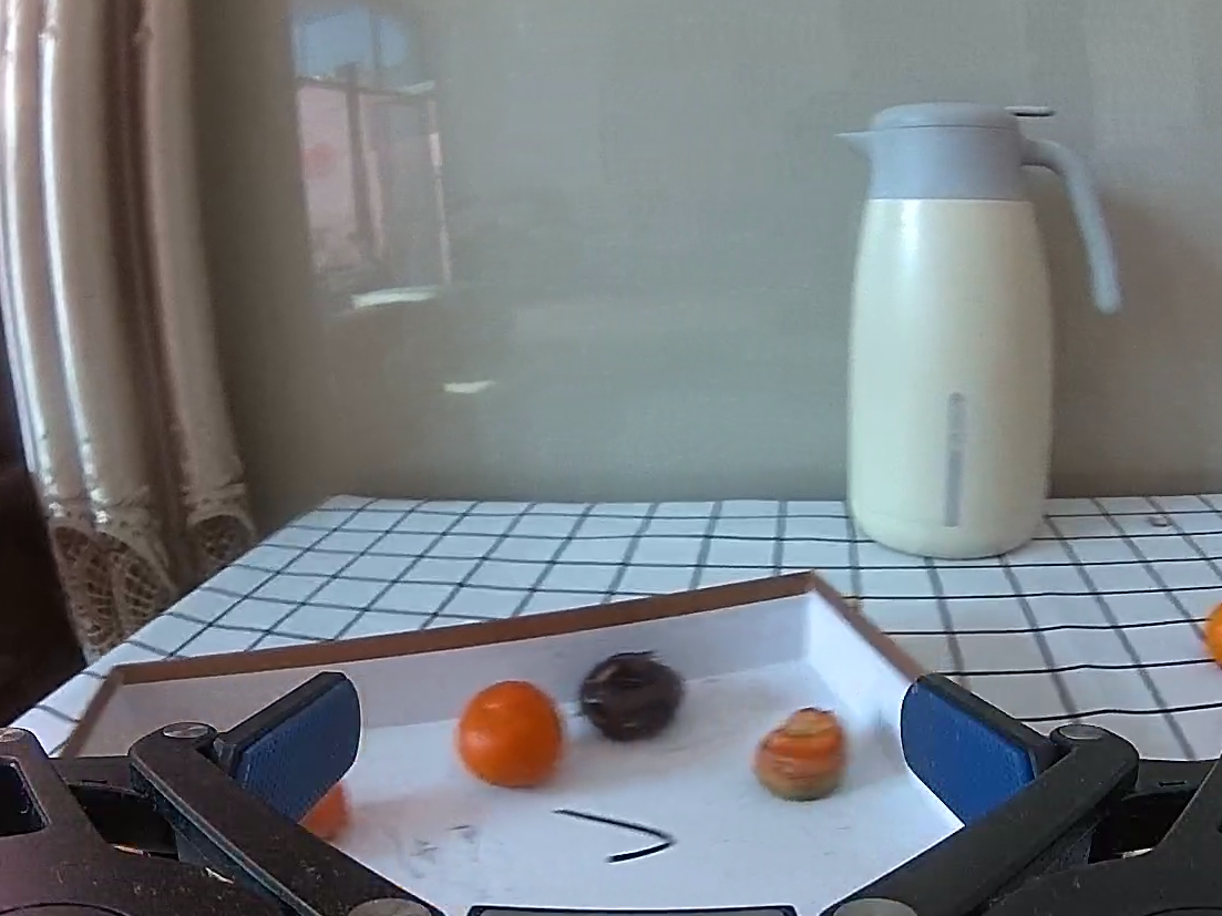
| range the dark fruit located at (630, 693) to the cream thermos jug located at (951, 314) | 28.1 cm |
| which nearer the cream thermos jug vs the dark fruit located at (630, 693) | the dark fruit |
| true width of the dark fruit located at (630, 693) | 3.9 cm |
